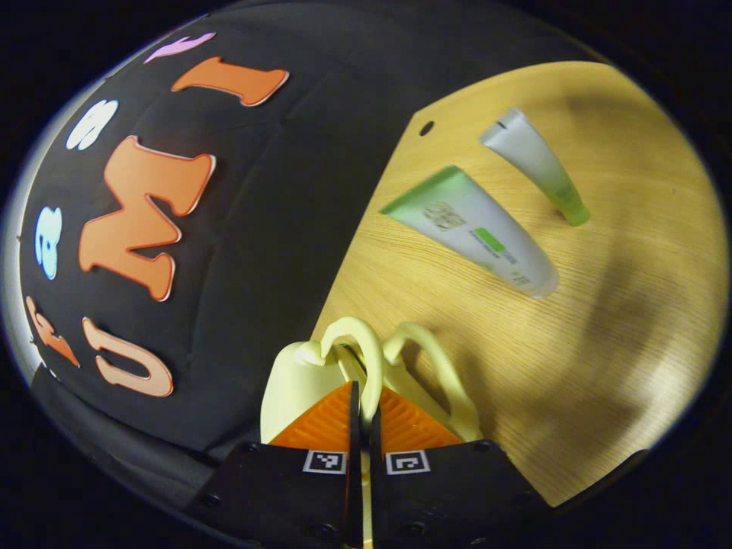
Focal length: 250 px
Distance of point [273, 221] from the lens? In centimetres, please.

Around 57.6cm

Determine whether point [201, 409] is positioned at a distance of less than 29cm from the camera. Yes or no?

No

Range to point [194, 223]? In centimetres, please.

Around 47.9cm

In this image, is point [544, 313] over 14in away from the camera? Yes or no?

No

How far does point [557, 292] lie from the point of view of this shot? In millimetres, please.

Around 172mm

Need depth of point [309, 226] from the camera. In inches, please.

Around 24.6in

